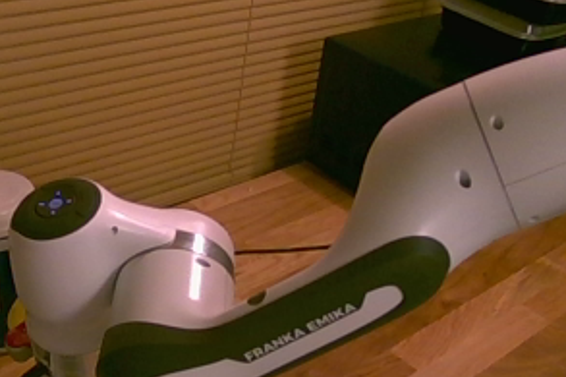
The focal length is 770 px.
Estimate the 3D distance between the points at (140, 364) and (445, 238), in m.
0.220
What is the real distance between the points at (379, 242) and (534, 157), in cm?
10.8
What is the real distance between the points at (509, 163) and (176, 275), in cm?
24.2
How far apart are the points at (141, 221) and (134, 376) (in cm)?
12.4
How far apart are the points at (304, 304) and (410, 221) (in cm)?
8.7
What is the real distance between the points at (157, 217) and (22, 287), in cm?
12.0
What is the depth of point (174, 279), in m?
0.570
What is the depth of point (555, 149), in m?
0.478
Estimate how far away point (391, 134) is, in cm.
53.1
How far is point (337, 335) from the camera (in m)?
0.525
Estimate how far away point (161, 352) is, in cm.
52.5
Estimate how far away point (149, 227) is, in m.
0.594
